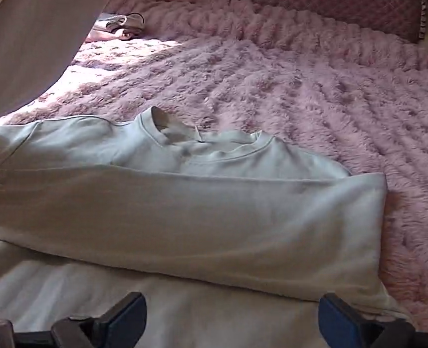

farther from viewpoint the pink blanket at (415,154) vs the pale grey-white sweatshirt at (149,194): The pink blanket
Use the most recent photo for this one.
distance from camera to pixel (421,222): 39 cm
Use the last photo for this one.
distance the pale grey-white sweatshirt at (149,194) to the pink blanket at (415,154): 46 cm
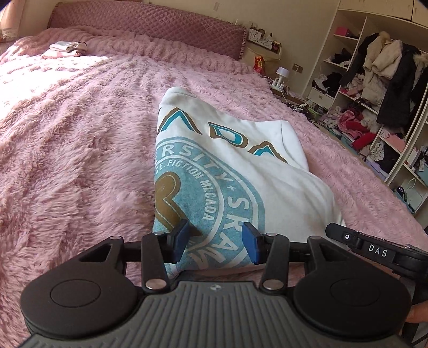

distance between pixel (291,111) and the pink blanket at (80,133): 97 cm
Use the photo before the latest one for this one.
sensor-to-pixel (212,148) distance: 51 cm
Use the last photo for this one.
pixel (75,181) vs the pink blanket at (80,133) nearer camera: Pixel (75,181)
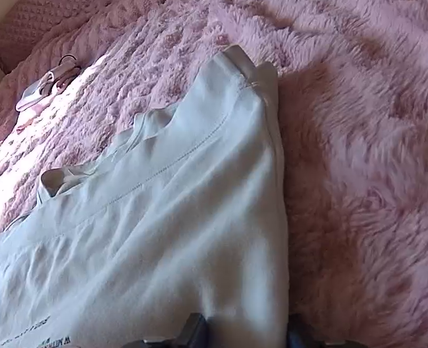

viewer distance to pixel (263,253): 15 cm
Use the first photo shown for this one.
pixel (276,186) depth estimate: 43 cm
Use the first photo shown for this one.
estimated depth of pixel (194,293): 28 cm
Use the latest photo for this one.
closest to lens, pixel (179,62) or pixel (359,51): Pixel (359,51)
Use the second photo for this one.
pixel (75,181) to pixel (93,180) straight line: 2 cm
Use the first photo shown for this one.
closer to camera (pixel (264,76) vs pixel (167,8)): Pixel (264,76)
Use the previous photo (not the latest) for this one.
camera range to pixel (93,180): 19 cm
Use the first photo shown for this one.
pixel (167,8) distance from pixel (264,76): 108 cm
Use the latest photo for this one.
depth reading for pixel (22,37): 207 cm
